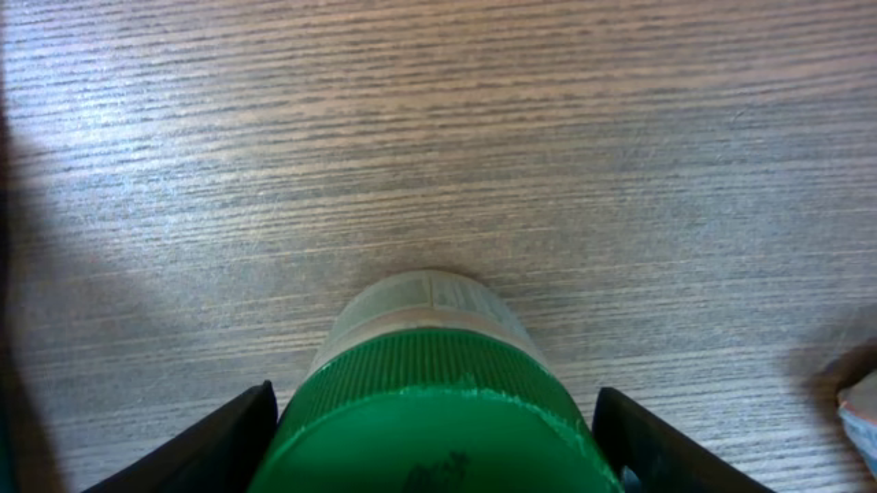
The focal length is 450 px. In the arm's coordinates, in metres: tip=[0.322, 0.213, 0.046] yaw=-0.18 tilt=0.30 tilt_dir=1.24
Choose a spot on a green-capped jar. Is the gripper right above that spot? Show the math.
Green-capped jar: at (432, 397)
Where the gripper would land: (426, 325)
Error right in the image ≈ -0.002 m
Error up in the image ≈ 0.016 m, after correcting for the viewing angle (in raw pixels, the point is below the landing spot)
Image right, in the arm's axes = (cos(yaw), sin(yaw)) = (cos(-0.18), sin(-0.18)) = (0.984, -0.179)
Image up, in the arm's axes = (-sin(yaw), cos(yaw)) = (0.179, 0.984)
Move = error right * image right + error up * image up = -0.002 * (0.984, -0.179) + 0.016 * (0.179, 0.984) = (0.001, 0.016) m
Goal = tip + move = (0.322, 0.213) + (0.001, 0.016) = (0.323, 0.229) m
Distance to move = sqrt(0.001^2 + 0.016^2) = 0.016 m
Lined up (within 0.02 m)? 0.016 < 0.02, so yes
